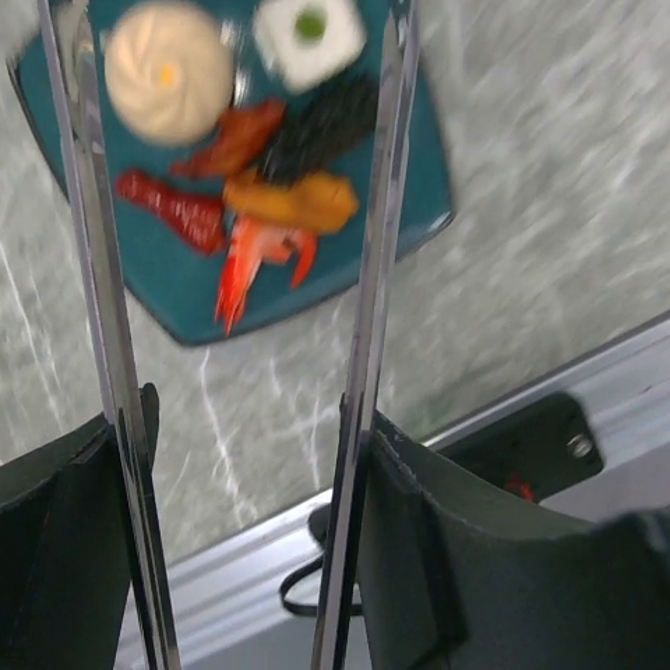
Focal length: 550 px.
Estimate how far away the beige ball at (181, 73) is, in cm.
24.5
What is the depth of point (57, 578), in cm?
8.1
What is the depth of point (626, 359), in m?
0.348
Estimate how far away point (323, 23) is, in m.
0.240
